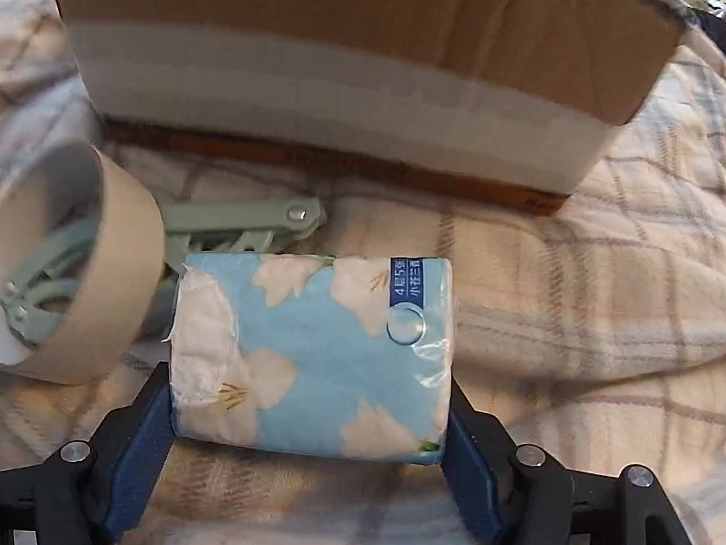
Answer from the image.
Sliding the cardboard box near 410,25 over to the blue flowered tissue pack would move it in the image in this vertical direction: down.
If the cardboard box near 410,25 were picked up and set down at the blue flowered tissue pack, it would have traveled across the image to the left.
